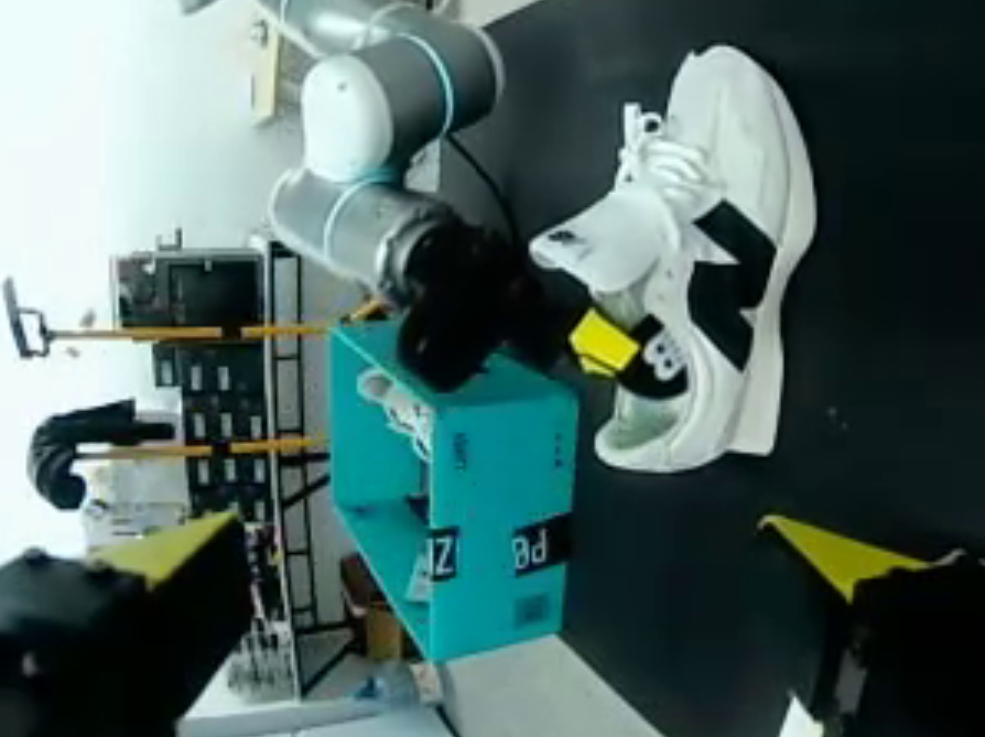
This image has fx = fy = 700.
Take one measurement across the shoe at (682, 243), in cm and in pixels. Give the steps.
True span ≈ 24.7 cm
Endpoints: (639, 111), (750, 450)
Span in the image = √((750 − 639)² + (450 − 111)²) = 357 px
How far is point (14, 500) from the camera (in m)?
2.871
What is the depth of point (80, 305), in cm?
293.6
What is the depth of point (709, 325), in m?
0.417
